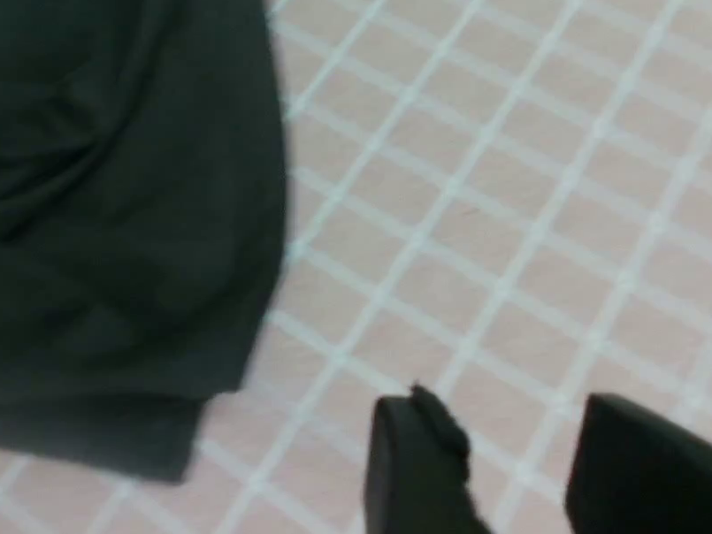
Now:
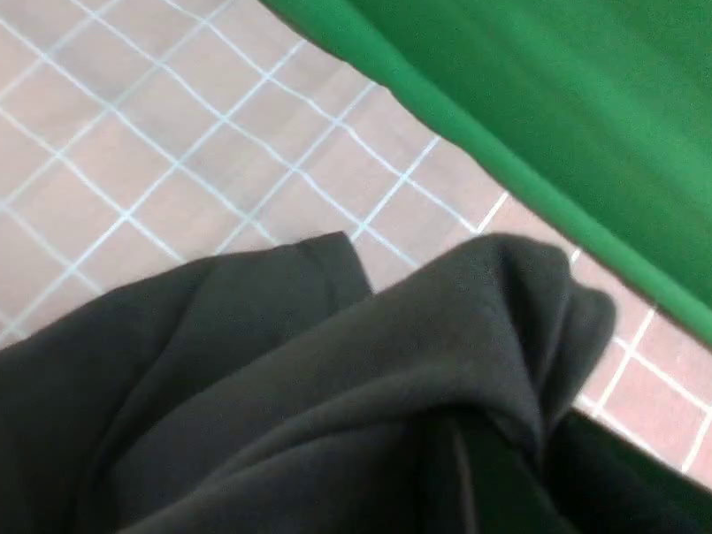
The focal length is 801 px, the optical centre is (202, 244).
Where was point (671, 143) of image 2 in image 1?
out of view
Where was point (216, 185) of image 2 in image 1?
out of view
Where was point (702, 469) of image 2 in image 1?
out of view
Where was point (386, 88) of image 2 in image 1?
out of view
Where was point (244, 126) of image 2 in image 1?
out of view
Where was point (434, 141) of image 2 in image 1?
out of view
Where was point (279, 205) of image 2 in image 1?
out of view
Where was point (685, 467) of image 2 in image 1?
out of view
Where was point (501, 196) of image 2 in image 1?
out of view
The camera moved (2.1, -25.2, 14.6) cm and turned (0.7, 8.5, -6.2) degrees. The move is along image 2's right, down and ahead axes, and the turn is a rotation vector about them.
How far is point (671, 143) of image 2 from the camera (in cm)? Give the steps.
Match in image 1: out of view, so can't triangulate
Estimated depth ≈ 36.7 cm
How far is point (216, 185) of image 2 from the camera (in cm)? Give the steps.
Match in image 1: out of view, so can't triangulate
Estimated depth ≈ 41.4 cm
